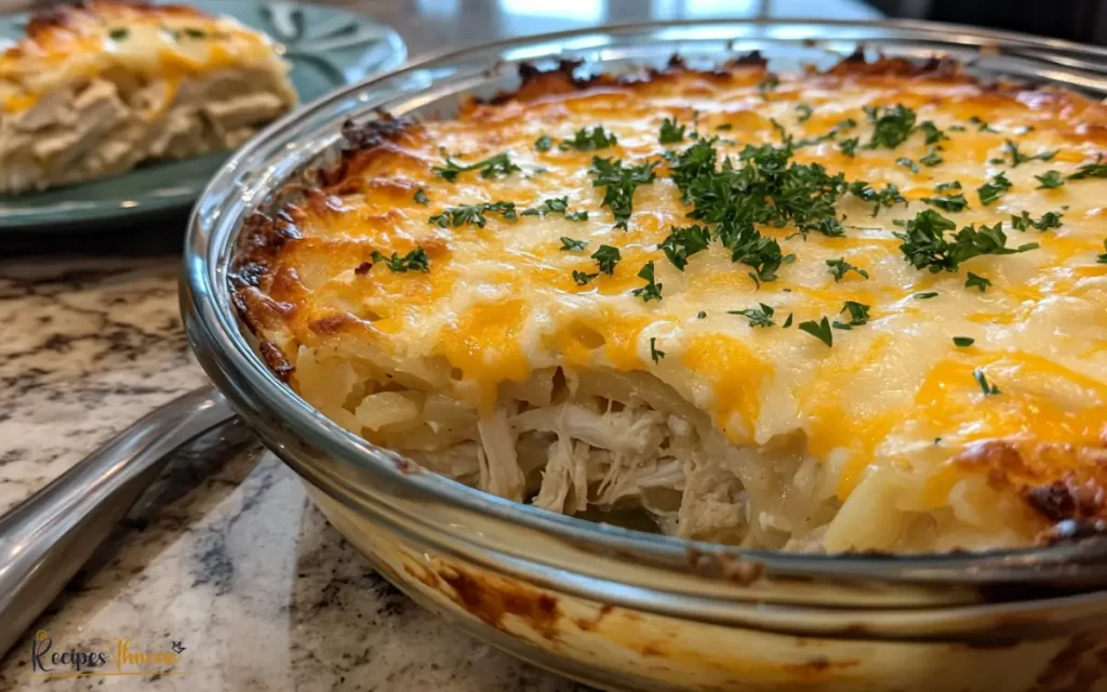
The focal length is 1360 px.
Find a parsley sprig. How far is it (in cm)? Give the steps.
Pixel: (955, 248)
Opposite edges: (893, 234), (1038, 244)
Span in the image = sqrt((1038 - 893)**2 + (244 - 234)**2) = 145 px
Actual span ~ 3.4 cm
Distance from the camera = focal length * actual span / span in the image = 1360 * 3.4 / 145 = 31.9 cm
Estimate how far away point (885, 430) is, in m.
0.275
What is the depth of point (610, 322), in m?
0.308
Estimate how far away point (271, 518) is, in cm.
33.6
